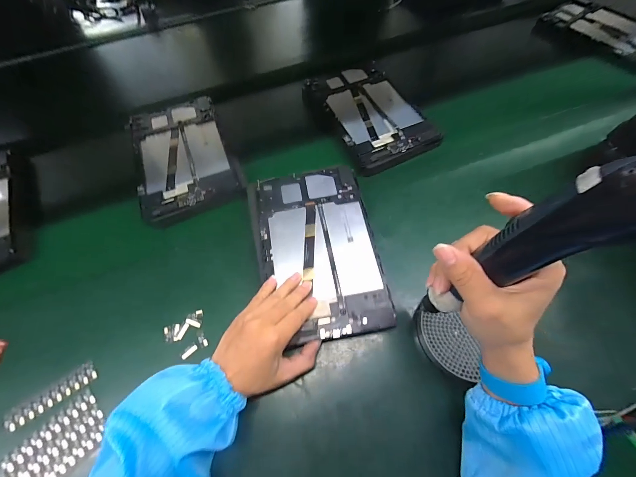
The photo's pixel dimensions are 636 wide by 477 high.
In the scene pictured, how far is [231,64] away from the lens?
3.835 ft

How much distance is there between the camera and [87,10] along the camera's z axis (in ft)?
2.506

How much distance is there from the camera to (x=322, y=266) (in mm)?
380

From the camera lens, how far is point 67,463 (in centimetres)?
31.0

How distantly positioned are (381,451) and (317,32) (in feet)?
3.383

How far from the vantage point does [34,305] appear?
1.450 feet

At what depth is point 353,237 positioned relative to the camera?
0.397m

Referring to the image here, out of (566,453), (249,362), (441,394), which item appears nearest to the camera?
(566,453)

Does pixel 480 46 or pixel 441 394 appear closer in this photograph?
pixel 441 394

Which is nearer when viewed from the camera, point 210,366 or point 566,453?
point 566,453

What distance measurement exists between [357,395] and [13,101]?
3.820ft

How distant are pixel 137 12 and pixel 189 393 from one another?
96.4cm

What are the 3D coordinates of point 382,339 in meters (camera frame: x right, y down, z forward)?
(0.079, 0.123, 0.359)

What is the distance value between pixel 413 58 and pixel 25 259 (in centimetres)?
93.8

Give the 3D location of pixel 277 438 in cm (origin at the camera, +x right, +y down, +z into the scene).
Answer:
(-4.4, 22.0, 32.2)

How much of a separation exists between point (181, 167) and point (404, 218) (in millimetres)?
364

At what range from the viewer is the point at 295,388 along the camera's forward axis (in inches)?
13.37

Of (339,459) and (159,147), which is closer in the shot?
(339,459)

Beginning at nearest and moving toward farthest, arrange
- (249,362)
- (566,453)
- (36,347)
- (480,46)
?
(566,453) → (249,362) → (36,347) → (480,46)

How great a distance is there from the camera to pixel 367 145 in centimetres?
48.1

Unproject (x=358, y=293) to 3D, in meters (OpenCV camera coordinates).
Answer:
(0.049, 0.067, 0.360)

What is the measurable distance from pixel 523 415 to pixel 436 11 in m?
0.882

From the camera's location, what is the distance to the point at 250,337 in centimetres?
29.7
